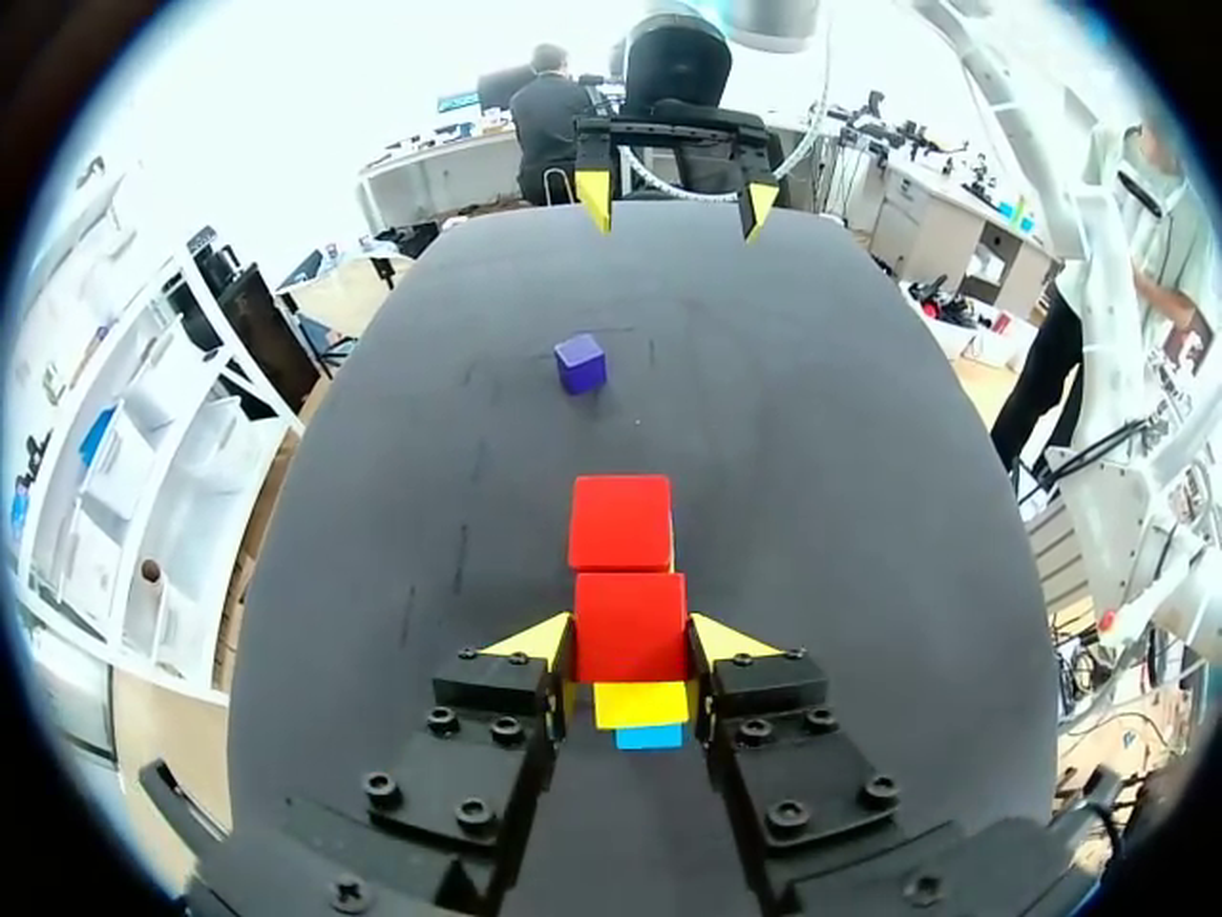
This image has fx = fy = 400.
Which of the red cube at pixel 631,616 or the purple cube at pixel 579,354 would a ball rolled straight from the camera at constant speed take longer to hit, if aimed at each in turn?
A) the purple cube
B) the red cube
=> A
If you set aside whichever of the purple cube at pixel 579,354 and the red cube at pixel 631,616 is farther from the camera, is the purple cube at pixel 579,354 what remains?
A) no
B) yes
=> A
